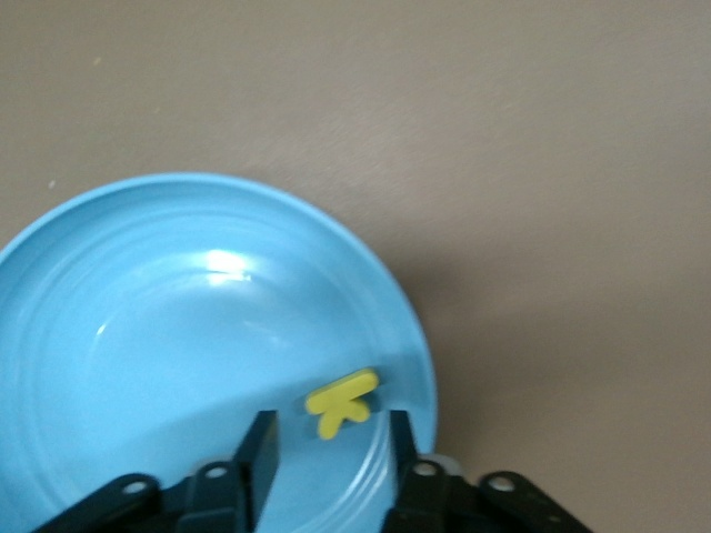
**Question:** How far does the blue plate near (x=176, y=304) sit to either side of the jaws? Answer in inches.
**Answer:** 2.7 inches to the left

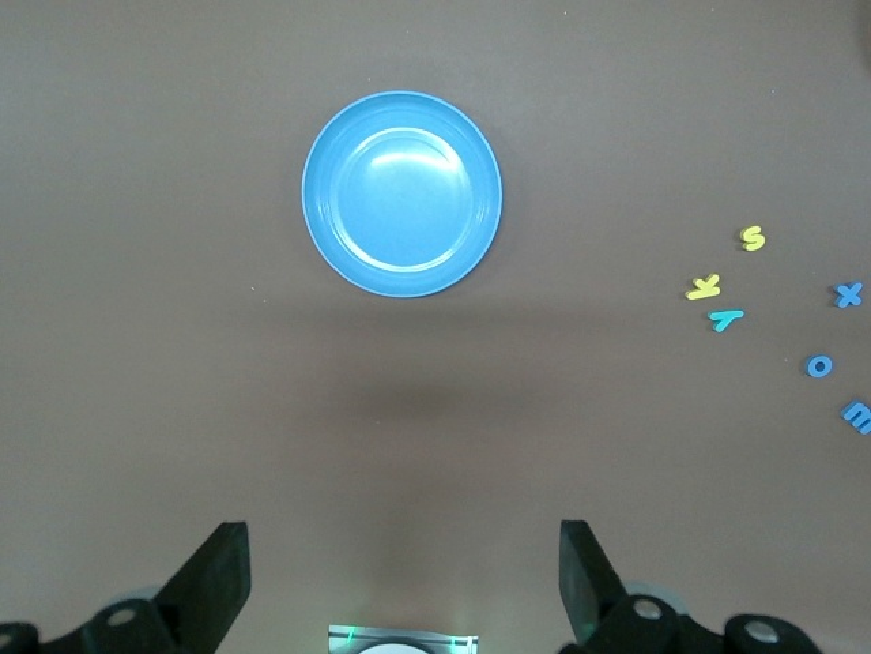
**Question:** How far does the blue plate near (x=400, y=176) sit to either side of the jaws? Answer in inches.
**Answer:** 1.2 inches to the left

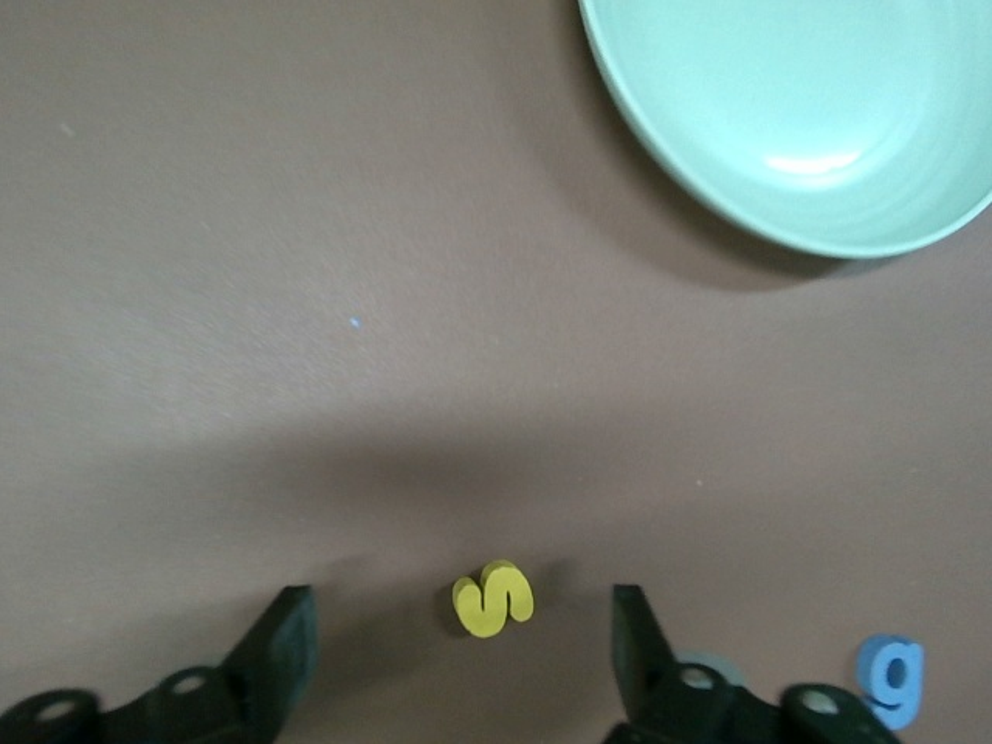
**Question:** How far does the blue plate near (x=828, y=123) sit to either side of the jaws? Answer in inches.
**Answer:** 5.6 inches to the right

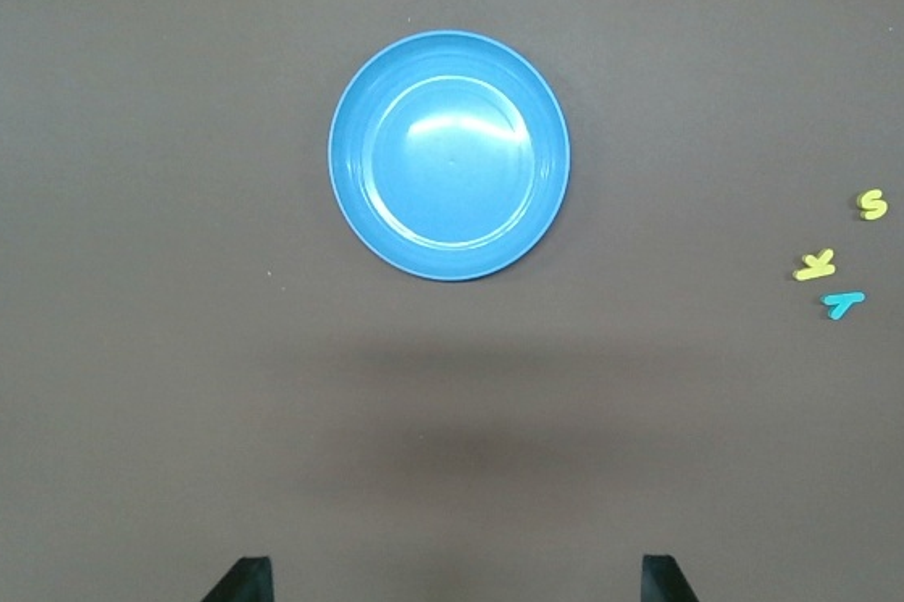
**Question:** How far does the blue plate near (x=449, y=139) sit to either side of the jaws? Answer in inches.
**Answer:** 1.3 inches to the left

